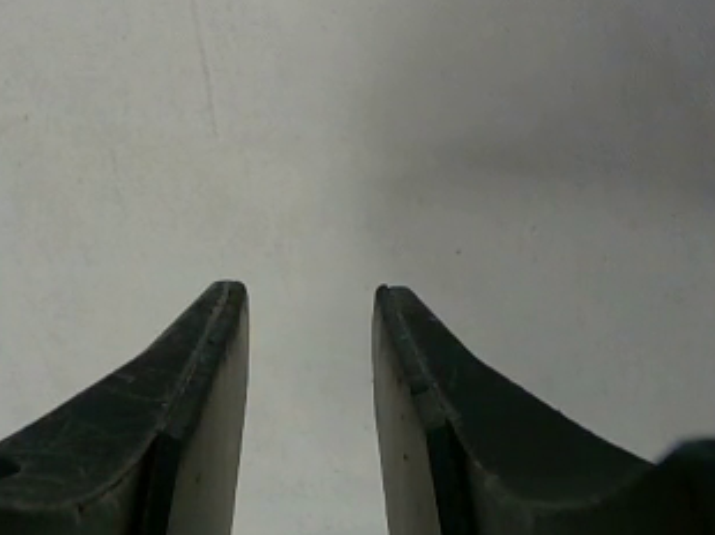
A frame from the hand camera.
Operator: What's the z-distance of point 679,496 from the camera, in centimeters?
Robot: 3.4
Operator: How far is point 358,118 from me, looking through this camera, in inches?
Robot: 6.9
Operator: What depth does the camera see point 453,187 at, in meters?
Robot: 0.179
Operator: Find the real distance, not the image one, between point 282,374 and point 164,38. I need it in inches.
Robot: 3.1
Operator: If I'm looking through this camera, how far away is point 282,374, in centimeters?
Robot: 20.7
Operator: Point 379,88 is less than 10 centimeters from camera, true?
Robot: no
